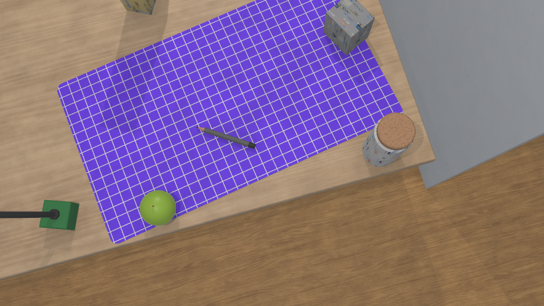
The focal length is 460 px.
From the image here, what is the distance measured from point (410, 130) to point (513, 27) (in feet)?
1.03

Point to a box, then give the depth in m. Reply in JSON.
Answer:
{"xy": [348, 24], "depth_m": 0.861}

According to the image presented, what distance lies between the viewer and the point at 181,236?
5.122 feet

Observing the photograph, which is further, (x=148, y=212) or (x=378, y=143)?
(x=148, y=212)

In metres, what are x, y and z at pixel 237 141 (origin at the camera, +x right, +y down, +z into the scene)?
(-0.067, -0.023, 0.893)

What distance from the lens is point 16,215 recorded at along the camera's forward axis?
772 millimetres

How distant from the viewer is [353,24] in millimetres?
860

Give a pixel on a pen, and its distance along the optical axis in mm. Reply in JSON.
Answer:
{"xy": [228, 137], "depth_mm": 895}

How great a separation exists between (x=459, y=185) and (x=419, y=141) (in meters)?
0.77

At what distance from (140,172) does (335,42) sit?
0.47 meters

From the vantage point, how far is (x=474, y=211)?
60.69 inches

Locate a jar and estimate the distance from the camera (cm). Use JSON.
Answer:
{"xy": [389, 139], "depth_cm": 73.9}

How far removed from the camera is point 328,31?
920mm

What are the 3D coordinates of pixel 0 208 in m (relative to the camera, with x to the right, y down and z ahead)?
(-0.534, 0.109, 0.894)

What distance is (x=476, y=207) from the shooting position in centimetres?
154.4

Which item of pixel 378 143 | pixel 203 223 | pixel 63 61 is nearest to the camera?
pixel 378 143

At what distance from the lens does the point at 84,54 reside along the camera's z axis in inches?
37.74

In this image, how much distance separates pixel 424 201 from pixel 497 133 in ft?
1.94

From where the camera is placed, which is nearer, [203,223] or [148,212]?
[148,212]

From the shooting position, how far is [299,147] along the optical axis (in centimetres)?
89.6
